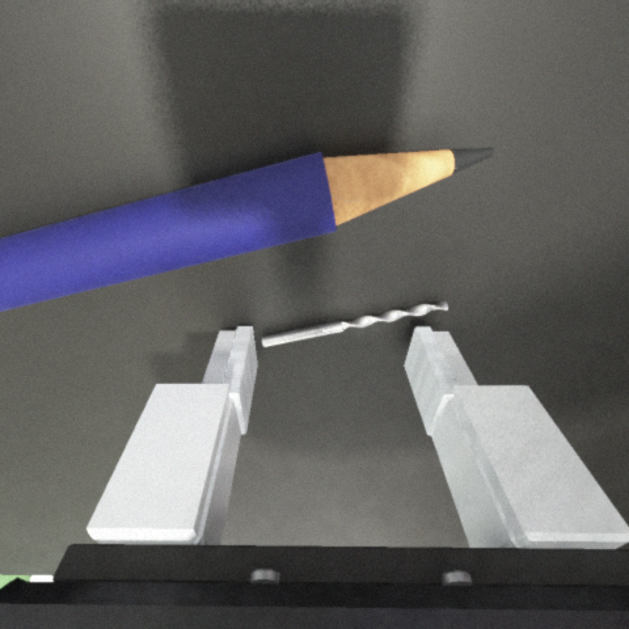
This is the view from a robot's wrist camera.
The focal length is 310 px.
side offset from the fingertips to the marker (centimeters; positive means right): -4
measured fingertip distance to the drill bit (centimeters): 1
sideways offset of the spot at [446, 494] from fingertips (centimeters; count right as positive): 9
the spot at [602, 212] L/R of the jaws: right
